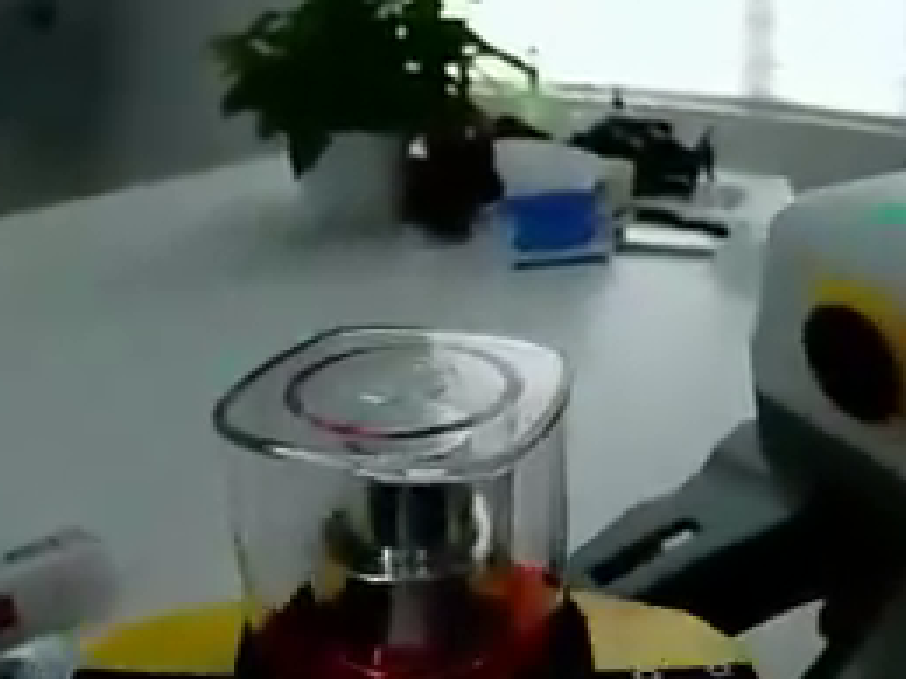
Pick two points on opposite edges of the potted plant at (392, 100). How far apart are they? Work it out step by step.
True size ≈ 29.2 cm
Edges: (298, 6), (456, 164)
Size in pixels = √((456 - 298)² + (164 - 6)²) = 223 px
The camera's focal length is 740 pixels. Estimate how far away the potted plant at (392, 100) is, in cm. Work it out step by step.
Distance from the camera = focal length · true size / size in pixels = 740 · 29.2 / 223 = 96.9 cm
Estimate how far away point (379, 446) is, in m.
0.08
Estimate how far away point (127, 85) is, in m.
2.76
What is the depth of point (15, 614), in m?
0.24
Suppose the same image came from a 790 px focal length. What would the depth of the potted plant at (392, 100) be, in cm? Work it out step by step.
Distance from the camera = focal length · true size / size in pixels = 790 · 29.2 / 223 = 103.4 cm
